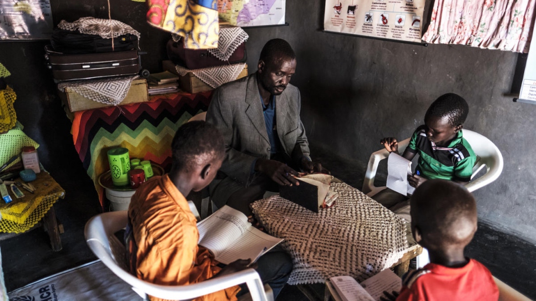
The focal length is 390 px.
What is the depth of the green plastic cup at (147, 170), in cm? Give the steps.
Opposite edges: (144, 160), (151, 177)
Physical size: about 14.9 cm
Size in pixels = sqrt((151 - 144)^2 + (177 - 160)^2) = 18 px
Distance from the camera = focal length * physical size / size in pixels = 390 * 14.9 / 18 = 322.8 cm
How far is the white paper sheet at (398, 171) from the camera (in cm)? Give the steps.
Opposite edges: (400, 155), (400, 194)
Physical size: about 22.3 cm
Size in pixels = 194 - 155 = 39 px
Distance from the camera = focal length * physical size / size in pixels = 390 * 22.3 / 39 = 223.0 cm
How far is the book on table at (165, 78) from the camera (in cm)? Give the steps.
Opposite edges: (147, 80), (178, 75)
Physical size: about 29.4 cm
Size in pixels = sqrt((178 - 147)^2 + (80 - 75)^2) = 31 px
Distance from the camera = focal length * physical size / size in pixels = 390 * 29.4 / 31 = 369.9 cm
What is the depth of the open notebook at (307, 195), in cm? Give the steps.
Opposite edges: (279, 194), (336, 194)
Physical size: about 28.1 cm
Size in pixels = 336 - 279 = 57 px
Distance from the camera = focal length * physical size / size in pixels = 390 * 28.1 / 57 = 192.3 cm
